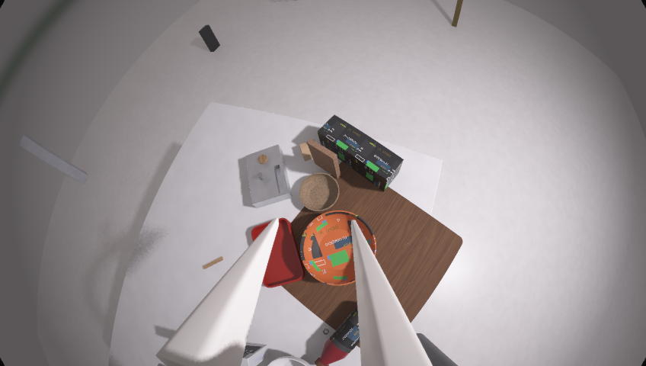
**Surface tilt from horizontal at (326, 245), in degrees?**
0 degrees.

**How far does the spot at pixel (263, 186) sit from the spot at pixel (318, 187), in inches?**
5.4 in.

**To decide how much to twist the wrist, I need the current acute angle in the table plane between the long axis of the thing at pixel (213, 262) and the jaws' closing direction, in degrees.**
29 degrees.

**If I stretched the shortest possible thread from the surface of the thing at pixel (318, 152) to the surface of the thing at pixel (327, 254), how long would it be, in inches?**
3.8 in.

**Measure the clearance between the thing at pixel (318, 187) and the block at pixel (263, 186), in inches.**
0.9 in.

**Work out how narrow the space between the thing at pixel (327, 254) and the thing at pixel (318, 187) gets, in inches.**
0.8 in.

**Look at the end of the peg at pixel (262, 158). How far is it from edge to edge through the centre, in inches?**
1.0 in.

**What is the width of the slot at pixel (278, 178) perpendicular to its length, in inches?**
0.6 in.

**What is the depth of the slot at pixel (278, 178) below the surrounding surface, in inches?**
0.7 in.

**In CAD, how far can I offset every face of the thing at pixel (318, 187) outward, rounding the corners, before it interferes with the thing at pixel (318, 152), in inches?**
0.4 in.

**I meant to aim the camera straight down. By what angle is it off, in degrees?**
23 degrees.

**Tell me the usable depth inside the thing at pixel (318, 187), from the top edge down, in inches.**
0.9 in.

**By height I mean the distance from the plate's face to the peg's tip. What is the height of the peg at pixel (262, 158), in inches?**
0.3 in.

